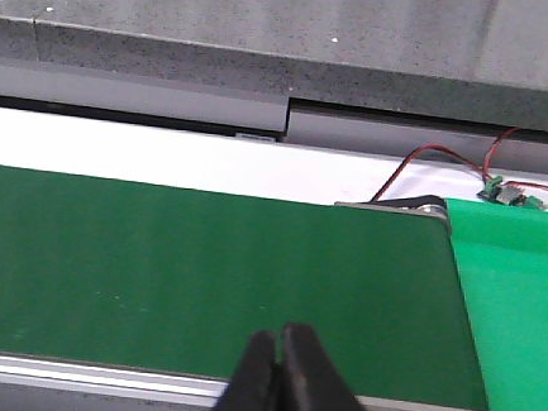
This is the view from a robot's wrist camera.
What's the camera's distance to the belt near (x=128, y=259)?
Roughly 35.9 centimeters.
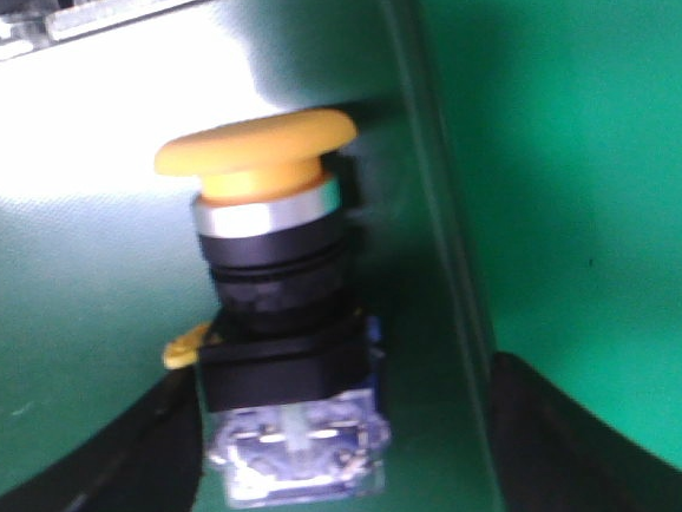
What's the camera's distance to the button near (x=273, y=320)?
Roughly 11.4 centimeters.
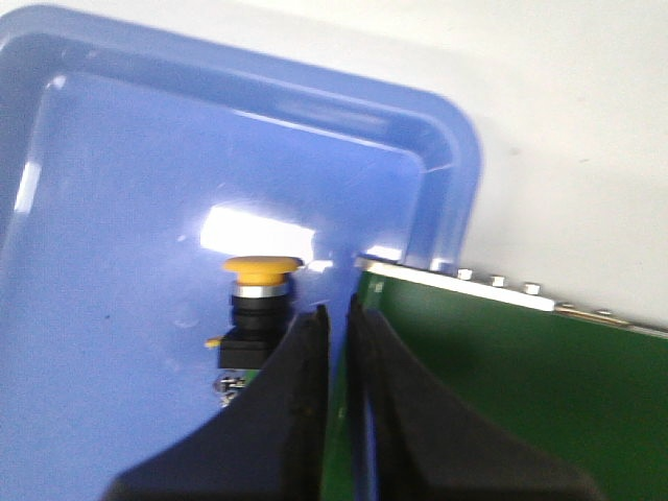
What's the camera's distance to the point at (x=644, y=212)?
Roughly 27.0 centimeters.
